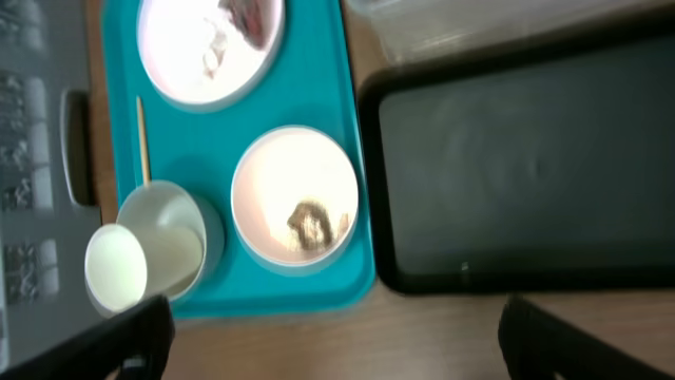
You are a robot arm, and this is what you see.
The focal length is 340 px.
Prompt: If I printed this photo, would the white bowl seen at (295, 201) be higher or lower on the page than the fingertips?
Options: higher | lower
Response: higher

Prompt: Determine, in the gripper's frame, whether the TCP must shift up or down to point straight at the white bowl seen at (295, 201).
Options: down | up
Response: down

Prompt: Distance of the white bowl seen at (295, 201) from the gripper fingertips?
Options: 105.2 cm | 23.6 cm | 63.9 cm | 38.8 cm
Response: 23.6 cm

